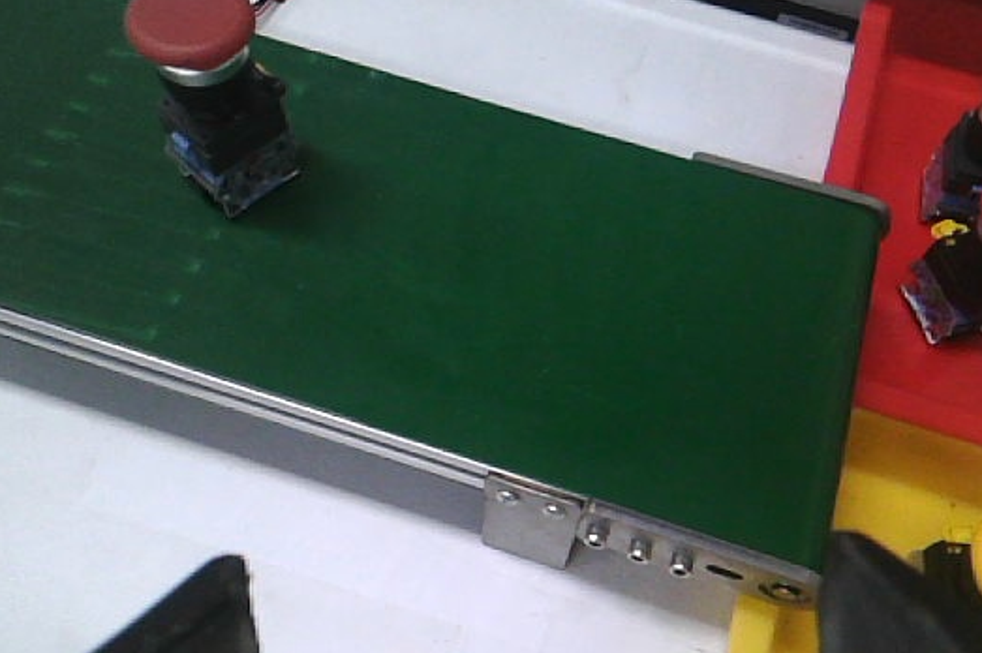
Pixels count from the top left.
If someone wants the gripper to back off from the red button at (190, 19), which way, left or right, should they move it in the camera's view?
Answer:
right
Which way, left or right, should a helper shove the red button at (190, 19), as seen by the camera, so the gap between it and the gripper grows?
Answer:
left
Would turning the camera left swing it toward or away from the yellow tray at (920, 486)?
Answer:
away from
